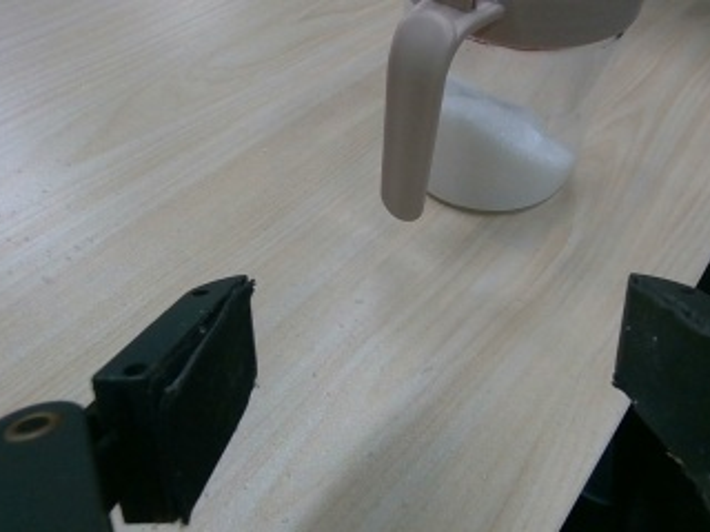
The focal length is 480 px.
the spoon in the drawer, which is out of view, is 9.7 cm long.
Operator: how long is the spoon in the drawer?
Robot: the spoon in the drawer is 9.7 cm long.
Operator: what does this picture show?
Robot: a clear container with a beige handle and some white, powdery or grainy stuff inside sits on a light wood-look table, with dark gripper jaws in the foreground.
Operator: distance camera point column 207, row 38
In millimetres, please.
Robot: 289 millimeters.
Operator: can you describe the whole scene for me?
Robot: a see-through container with a beige top and handle stands on a pale wood-grain surface near the top of the view, partly cut off by the edge. two dark gripper jaws reach in from the lower left and the right, with nothing held between them. the rest of the tabletop in view is mostly bare.
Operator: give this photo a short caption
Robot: handled container near gripper jaws
Operator: I want to know how far the beige handle at column 413, row 109 is from point column 329, row 69. In millimetres, please.
Robot: 149 millimeters.
Operator: Distance from point column 291, row 149 to point column 5, row 89 (millimetres)?
Robot: 156 millimeters.
